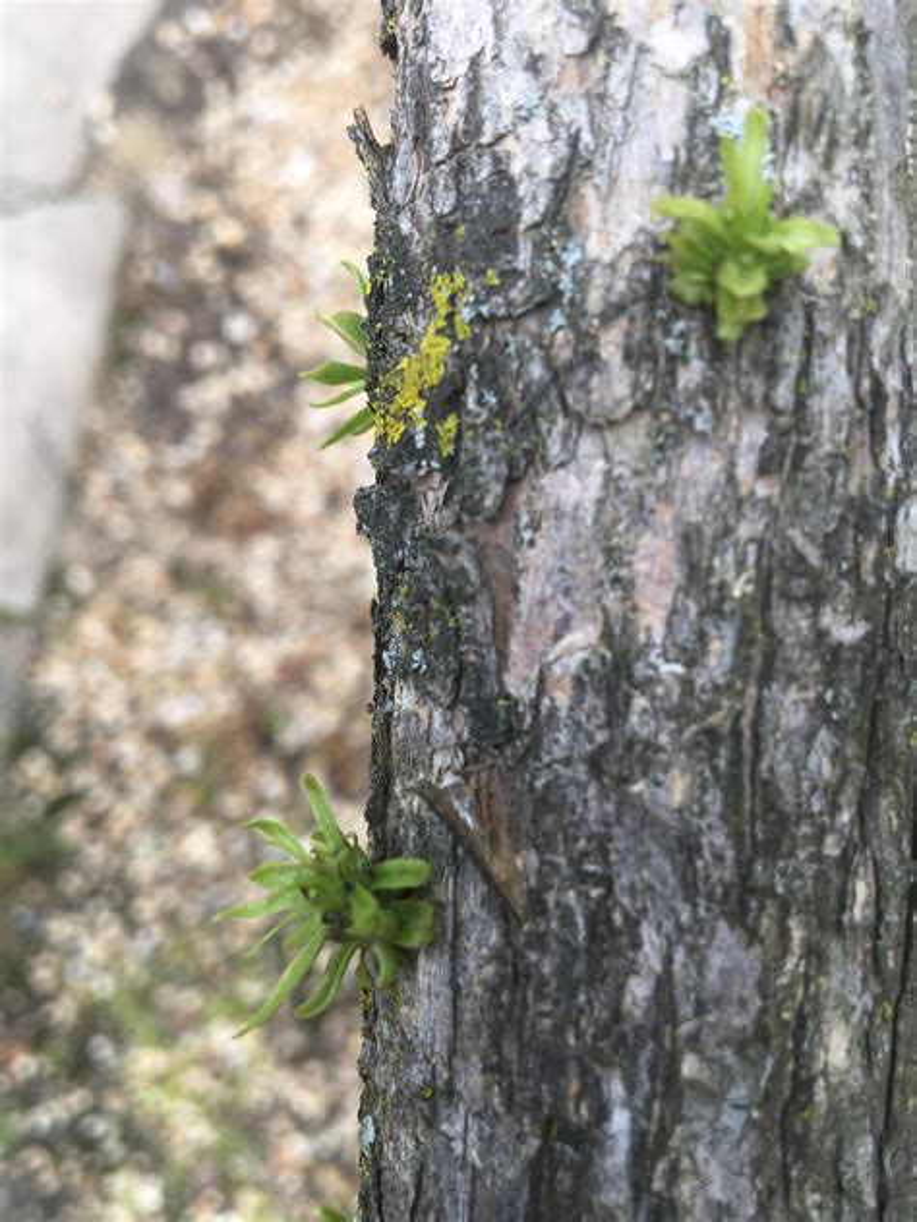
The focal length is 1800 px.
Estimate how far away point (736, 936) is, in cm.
28.5
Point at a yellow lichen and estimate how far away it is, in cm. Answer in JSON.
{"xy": [422, 362], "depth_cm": 29.9}
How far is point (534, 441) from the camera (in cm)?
28.6
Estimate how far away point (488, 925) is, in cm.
29.4
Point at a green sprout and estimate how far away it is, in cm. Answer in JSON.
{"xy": [333, 907], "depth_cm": 30.7}
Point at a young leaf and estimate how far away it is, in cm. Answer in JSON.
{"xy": [289, 977], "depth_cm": 30.2}
